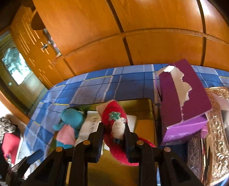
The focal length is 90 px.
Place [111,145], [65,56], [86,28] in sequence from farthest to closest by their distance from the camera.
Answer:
[65,56] > [86,28] > [111,145]

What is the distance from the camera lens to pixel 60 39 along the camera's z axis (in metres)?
0.383

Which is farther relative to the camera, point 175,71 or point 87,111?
point 87,111

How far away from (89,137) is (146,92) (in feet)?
0.754

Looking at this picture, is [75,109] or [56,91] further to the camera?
[56,91]

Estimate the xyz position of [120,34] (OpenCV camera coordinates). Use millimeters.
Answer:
(25, -248, 330)

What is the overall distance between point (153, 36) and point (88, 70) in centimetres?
40.1

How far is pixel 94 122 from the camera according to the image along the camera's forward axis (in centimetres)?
22.0

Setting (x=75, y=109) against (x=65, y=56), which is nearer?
(x=75, y=109)

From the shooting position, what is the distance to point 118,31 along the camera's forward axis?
31.9 centimetres

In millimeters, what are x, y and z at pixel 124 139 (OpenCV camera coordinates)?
(11, 50, 90)

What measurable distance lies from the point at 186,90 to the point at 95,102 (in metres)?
0.286

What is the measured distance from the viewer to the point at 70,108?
0.851ft

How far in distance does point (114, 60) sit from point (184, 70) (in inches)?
14.78

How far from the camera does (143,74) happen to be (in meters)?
0.337

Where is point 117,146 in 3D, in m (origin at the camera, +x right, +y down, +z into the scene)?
(0.004, 0.057, 0.087)

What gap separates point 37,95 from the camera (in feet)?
7.710

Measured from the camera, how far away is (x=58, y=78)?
3.989 ft

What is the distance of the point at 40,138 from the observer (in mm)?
284

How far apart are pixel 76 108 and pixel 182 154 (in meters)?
0.323

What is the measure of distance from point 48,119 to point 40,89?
123.86 inches

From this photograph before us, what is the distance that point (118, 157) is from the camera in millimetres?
84

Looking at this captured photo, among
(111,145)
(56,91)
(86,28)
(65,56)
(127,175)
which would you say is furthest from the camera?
(56,91)
